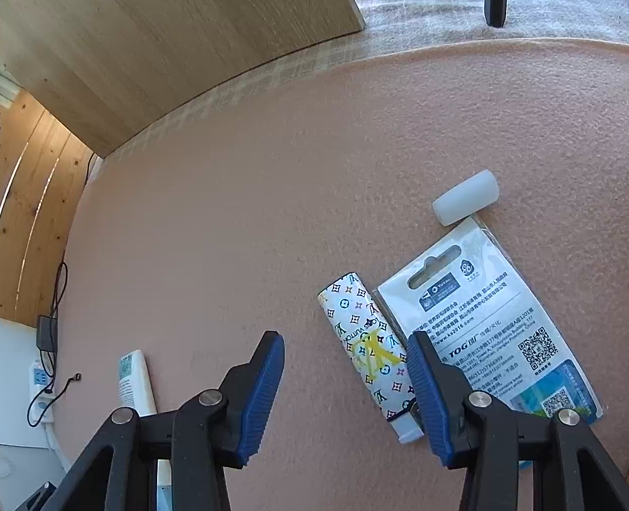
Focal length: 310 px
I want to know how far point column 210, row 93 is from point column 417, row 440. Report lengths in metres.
0.373 m
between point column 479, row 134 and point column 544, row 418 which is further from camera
point column 479, row 134
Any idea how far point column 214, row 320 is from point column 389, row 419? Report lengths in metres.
0.130 m
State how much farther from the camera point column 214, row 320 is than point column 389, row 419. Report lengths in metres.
0.082 m
